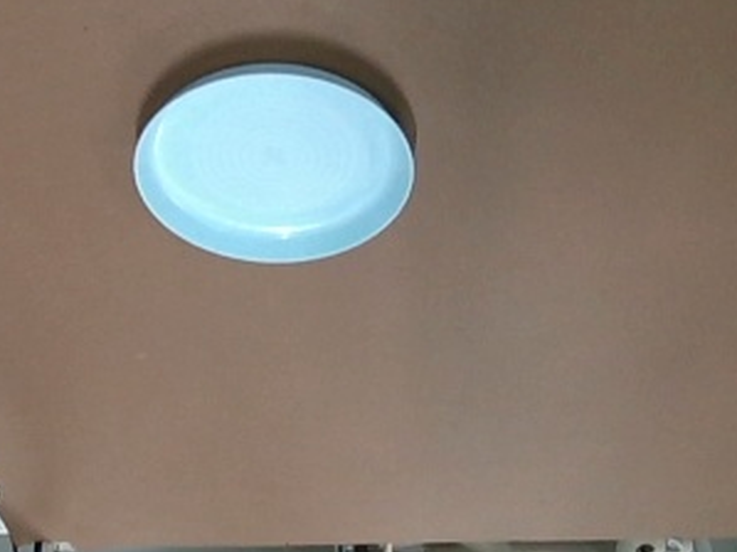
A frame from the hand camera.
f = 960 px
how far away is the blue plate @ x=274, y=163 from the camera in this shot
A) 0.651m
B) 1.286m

A) 0.651m

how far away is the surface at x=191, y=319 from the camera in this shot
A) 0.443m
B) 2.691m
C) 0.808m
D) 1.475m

C) 0.808m

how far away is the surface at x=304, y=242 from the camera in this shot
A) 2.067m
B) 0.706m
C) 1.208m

B) 0.706m

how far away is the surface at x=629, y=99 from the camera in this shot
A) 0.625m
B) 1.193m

A) 0.625m

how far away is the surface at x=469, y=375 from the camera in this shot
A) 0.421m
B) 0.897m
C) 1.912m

B) 0.897m

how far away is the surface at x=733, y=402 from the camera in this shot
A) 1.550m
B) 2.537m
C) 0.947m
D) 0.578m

C) 0.947m

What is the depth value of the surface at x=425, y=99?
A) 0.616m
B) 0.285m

A) 0.616m

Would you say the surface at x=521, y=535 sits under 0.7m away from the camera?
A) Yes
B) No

B) No

